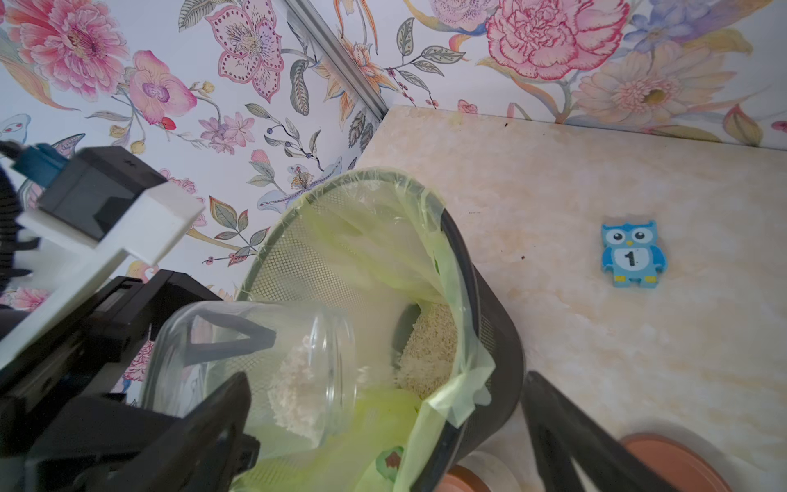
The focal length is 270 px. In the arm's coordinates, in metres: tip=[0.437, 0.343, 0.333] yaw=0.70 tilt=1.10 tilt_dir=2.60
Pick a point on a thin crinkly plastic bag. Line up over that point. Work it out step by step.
Thin crinkly plastic bag: pixel (356, 251)
Going straight down, the gripper lands at: (436, 398)
Offset right in the picture ≈ -0.112 m
Offset up in the picture ≈ 0.135 m
Picture right, in the arm's axes = (cos(yaw), sin(yaw)) = (cos(0.70), sin(0.70)) = (0.765, 0.644)
Picture up, in the arm's axes = (-sin(yaw), cos(yaw)) = (-0.644, 0.765)
Move = offset right × picture right + offset up × picture up = -0.112 × (0.765, 0.644) + 0.135 × (-0.644, 0.765) = (-0.173, 0.031) m
Target = tip + move = (0.437, 0.343) + (-0.173, 0.031) = (0.264, 0.374) m
Distance to move = √((-0.173)² + 0.031²) = 0.176 m
Lined up already (within 0.02 m)? 0.176 ≥ 0.02, so no
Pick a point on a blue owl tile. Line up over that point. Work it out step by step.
Blue owl tile: pixel (635, 260)
Going straight down, the gripper lands at: (436, 398)
Offset right in the picture ≈ 0.141 m
Offset up in the picture ≈ 0.131 m
Picture right, in the arm's axes = (cos(yaw), sin(yaw)) = (cos(0.70), sin(0.70)) = (0.765, 0.644)
Picture up, in the arm's axes = (-sin(yaw), cos(yaw)) = (-0.644, 0.765)
Move = offset right × picture right + offset up × picture up = 0.141 × (0.765, 0.644) + 0.131 × (-0.644, 0.765) = (0.024, 0.191) m
Target = tip + move = (0.437, 0.343) + (0.024, 0.191) = (0.461, 0.534) m
Distance to move = √(0.024² + 0.191²) = 0.193 m
Lined up already (within 0.02 m)? 0.193 ≥ 0.02, so no
